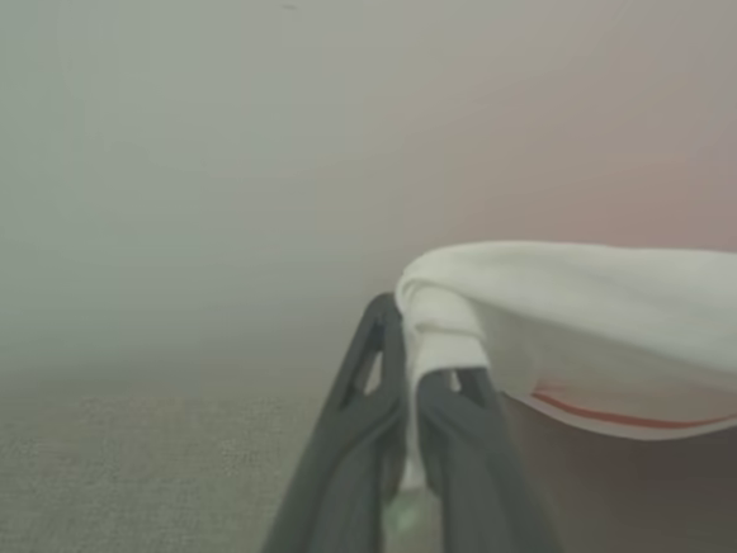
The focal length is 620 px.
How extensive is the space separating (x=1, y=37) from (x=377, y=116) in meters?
0.23

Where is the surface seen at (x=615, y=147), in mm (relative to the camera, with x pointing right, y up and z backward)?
(165, 87, -399)

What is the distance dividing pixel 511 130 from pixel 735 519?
258 millimetres

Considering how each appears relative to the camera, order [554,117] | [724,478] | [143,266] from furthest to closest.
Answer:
[143,266] → [554,117] → [724,478]

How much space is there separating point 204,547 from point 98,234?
275mm

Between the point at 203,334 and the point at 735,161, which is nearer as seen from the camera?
the point at 735,161

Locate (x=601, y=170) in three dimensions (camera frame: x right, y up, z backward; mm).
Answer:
(159, 73, -408)

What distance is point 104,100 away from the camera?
40.9 cm

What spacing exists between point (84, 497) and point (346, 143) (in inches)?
9.80

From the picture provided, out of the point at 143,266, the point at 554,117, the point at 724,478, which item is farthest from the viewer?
the point at 143,266

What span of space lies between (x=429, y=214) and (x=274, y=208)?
0.11 meters

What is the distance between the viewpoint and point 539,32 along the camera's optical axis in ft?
1.20

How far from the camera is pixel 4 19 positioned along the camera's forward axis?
38.7cm

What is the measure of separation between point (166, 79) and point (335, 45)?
0.355ft

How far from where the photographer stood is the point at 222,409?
0.34 meters

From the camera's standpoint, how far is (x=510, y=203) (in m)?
0.43

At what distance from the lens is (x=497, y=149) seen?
40.6 cm

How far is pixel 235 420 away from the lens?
1.085ft

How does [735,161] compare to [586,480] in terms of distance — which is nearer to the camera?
[586,480]

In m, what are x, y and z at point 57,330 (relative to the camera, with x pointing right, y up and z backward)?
(-0.241, -0.042, -0.510)

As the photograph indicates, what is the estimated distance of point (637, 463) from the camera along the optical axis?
0.29 metres

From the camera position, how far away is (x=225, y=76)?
39.5 centimetres

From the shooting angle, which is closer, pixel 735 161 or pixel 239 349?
pixel 735 161
